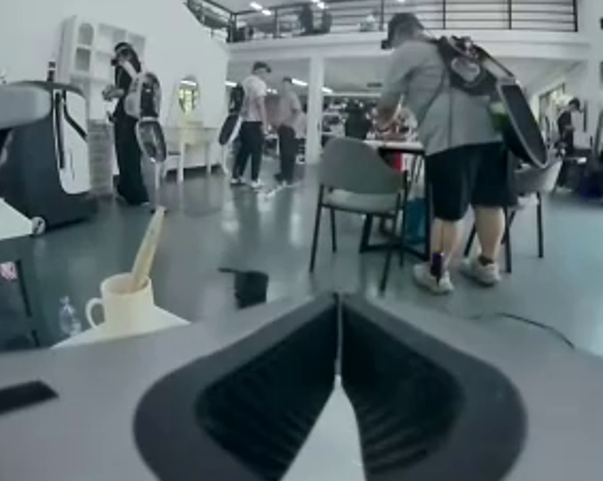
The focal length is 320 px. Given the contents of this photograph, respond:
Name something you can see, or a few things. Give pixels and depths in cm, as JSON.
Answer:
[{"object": "grey chair", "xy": [361, 179], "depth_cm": 160.1}, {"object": "backpack", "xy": [467, 71], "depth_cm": 117.5}]

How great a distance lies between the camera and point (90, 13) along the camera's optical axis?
276.9 cm

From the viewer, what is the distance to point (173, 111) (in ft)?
14.18

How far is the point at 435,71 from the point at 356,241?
1.53 meters

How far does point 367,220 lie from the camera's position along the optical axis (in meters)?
2.13

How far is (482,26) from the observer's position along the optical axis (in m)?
4.64

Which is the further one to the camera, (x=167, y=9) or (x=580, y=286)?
(x=167, y=9)

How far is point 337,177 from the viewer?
1.65 m

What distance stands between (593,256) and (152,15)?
5.54 metres

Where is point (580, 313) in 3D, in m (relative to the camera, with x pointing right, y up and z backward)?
(1.431, -0.498, -1.399)

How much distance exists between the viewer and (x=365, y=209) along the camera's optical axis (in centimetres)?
175.9

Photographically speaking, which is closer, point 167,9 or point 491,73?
point 491,73

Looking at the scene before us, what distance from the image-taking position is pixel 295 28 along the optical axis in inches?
255.25

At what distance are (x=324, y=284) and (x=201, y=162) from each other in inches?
159.04

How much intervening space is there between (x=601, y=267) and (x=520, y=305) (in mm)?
991

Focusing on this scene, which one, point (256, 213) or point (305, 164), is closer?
point (256, 213)

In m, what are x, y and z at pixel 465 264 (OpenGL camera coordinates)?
(1.087, -0.211, -2.056)

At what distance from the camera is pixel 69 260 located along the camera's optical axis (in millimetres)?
1895
